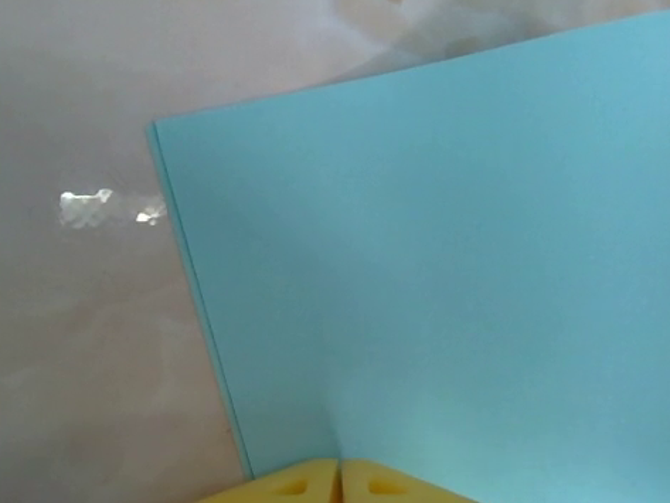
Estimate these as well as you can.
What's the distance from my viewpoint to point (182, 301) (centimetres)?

Approx. 7.2 centimetres

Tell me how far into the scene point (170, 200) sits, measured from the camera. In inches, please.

Approx. 2.7 inches

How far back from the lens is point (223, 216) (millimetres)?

Approx. 72 millimetres

